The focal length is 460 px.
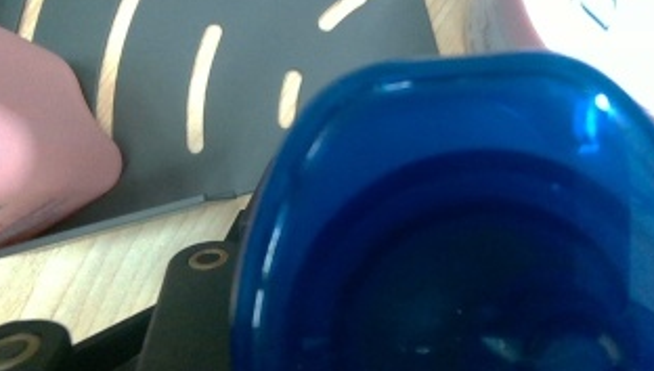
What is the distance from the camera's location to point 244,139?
0.647ft

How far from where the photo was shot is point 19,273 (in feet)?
0.68

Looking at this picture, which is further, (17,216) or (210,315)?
(17,216)

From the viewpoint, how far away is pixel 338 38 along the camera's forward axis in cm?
19.3

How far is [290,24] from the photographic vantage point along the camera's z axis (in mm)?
195

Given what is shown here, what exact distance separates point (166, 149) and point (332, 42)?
0.09m

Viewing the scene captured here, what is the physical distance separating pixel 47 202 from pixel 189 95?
0.07m

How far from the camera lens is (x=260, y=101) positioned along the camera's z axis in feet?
0.65

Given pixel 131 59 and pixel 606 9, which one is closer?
pixel 606 9

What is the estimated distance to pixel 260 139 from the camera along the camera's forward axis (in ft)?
0.65

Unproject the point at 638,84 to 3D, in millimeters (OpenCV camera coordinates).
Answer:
(87, -28, 121)

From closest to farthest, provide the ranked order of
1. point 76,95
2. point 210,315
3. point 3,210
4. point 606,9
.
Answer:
1. point 210,315
2. point 606,9
3. point 3,210
4. point 76,95

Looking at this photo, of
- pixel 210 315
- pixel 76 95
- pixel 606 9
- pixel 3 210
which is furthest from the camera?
pixel 76 95

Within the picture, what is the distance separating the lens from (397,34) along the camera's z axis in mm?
191

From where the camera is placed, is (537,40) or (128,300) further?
(128,300)

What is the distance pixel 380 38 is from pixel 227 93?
0.07m

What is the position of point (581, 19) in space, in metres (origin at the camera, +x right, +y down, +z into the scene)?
(0.072, -0.047, 0.122)

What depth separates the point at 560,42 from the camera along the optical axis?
12.3 cm

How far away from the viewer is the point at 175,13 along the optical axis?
19.9cm

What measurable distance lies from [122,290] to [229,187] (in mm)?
65

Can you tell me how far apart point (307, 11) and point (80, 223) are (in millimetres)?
133

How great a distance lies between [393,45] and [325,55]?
29 millimetres

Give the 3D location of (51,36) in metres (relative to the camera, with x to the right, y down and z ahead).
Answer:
(-0.121, -0.066, 0.203)
